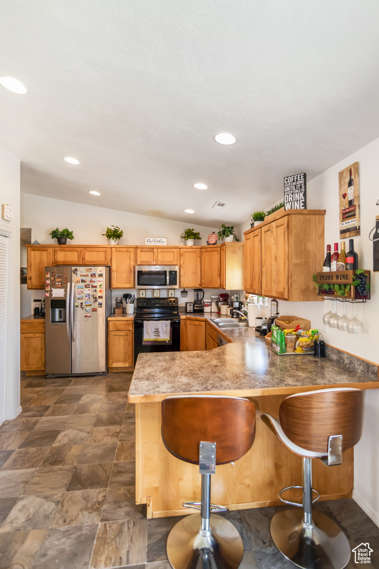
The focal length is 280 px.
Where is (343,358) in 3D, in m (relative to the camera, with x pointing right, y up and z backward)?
(1.12, -0.54, -2.03)

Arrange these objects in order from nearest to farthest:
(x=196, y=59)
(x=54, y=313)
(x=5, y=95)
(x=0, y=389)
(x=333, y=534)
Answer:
(x=196, y=59), (x=333, y=534), (x=5, y=95), (x=0, y=389), (x=54, y=313)

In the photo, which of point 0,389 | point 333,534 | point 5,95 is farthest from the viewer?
point 0,389

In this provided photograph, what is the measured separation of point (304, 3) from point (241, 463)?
232cm

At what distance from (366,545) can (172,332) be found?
3.27 m

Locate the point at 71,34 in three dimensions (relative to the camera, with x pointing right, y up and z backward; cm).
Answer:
(-55, 118, -131)

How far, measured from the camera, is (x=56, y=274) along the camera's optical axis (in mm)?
4242

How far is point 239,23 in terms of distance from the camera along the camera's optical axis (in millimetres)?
1062

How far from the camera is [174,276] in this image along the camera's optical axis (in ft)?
15.9

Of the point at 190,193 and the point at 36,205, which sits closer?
the point at 190,193

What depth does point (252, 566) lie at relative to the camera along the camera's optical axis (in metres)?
1.45

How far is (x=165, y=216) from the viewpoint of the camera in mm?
4945

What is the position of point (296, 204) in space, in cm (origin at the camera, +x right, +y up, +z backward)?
(88, 66, -230)

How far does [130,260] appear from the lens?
480 centimetres

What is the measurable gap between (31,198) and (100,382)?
3.37m

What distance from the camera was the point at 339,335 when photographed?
2109 millimetres

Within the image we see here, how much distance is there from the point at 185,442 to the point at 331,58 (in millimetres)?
1795

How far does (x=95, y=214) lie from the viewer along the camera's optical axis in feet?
16.5

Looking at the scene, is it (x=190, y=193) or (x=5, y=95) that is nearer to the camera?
(x=5, y=95)

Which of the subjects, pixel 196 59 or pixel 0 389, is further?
pixel 0 389

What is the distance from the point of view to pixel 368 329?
179 cm

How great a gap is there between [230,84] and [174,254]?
359cm

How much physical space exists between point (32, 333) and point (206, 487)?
3850 millimetres
